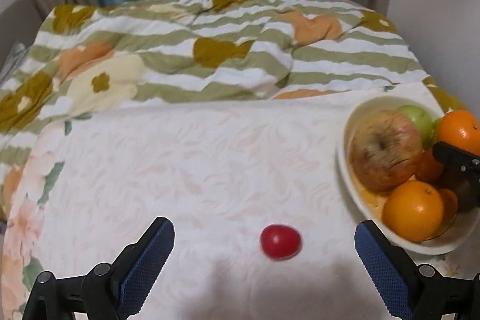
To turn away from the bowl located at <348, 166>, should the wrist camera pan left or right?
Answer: Left.
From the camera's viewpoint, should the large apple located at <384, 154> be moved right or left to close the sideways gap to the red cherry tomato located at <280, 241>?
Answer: Left.
